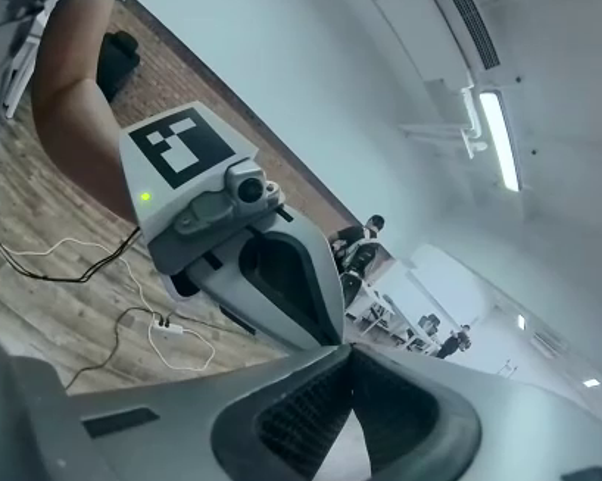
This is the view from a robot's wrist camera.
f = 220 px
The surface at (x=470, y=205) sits 11.6 ft from the camera.
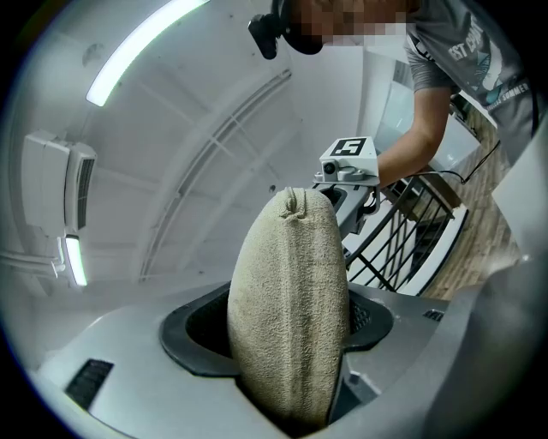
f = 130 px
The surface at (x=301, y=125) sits 10.7 ft from the camera.
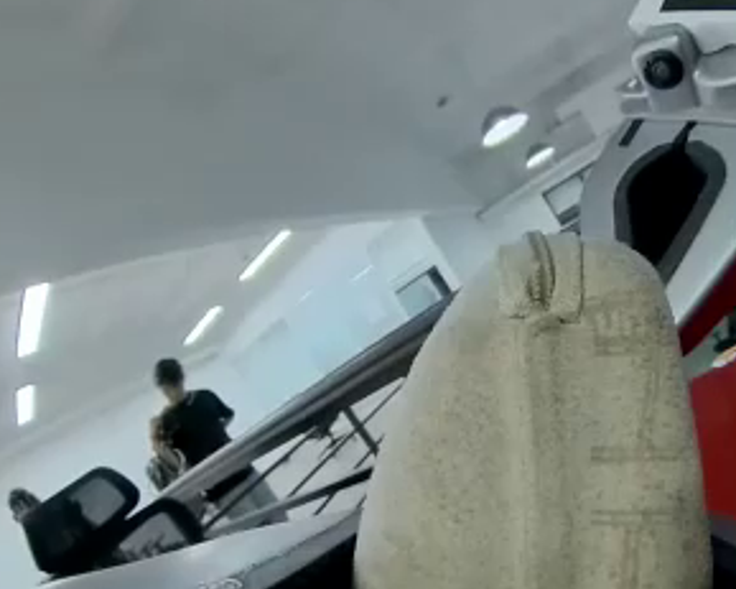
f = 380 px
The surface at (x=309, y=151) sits 12.6 ft from the camera.
